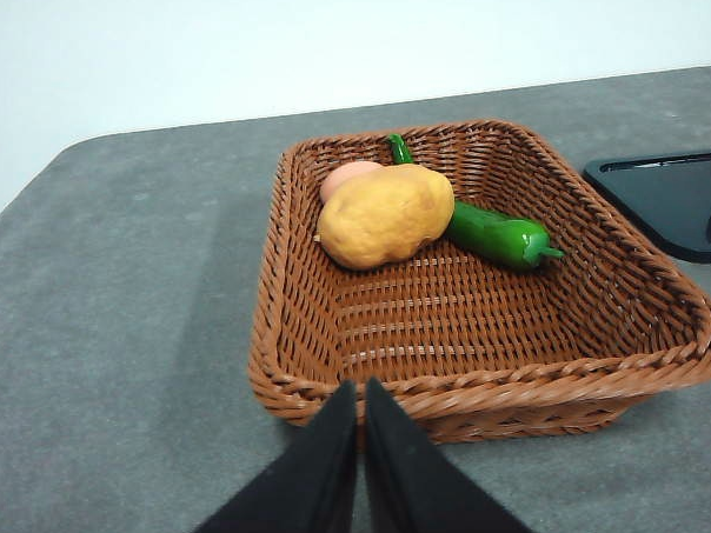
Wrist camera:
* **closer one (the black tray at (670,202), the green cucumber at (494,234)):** the green cucumber
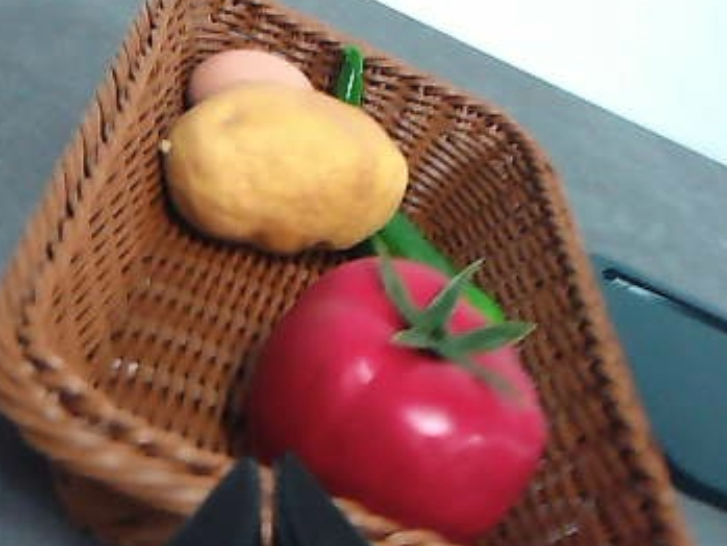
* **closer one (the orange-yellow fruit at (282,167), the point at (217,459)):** the point at (217,459)
